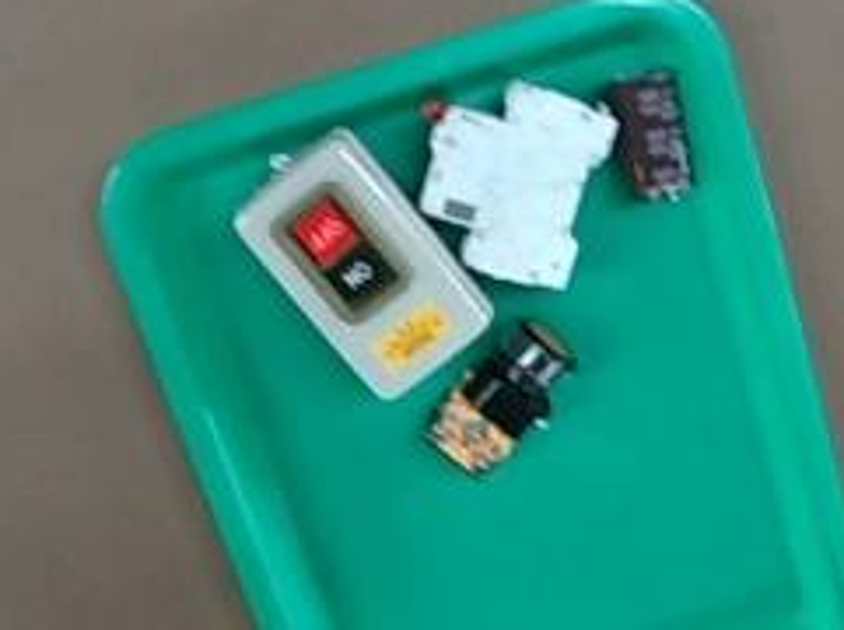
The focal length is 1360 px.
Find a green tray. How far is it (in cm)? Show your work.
Pixel: (642, 586)
Endpoints: (210, 501), (795, 318)
Size in pixels = √((795 − 210)² + (501 − 318)²) = 613 px
Physical size ≈ 26.4 cm
Depth = focal length × physical size / size in pixels = 1360 × 26.4 / 613 = 58.6 cm
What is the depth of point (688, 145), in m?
0.565
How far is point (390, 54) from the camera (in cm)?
56.1
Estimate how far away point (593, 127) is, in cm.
54.3
